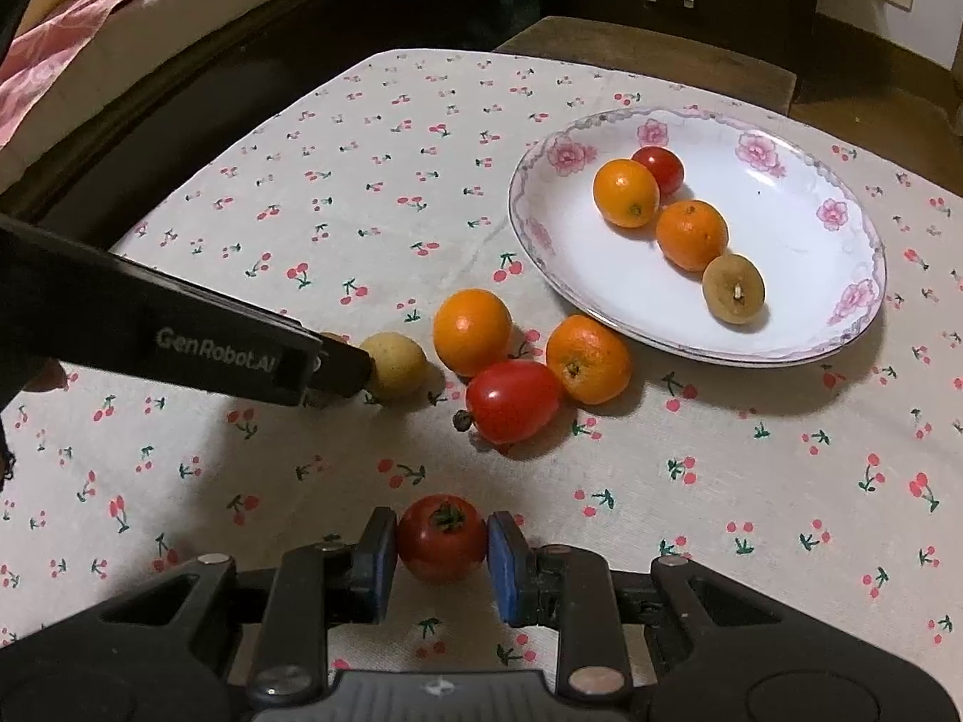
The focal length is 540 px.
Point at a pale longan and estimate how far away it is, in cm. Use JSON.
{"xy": [395, 365], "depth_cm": 20.8}
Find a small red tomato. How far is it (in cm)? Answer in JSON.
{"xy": [442, 539], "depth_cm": 13.1}
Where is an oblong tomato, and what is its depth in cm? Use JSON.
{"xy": [511, 401], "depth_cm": 18.7}
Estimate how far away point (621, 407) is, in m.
0.20
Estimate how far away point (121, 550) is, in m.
0.21
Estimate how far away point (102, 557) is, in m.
0.21
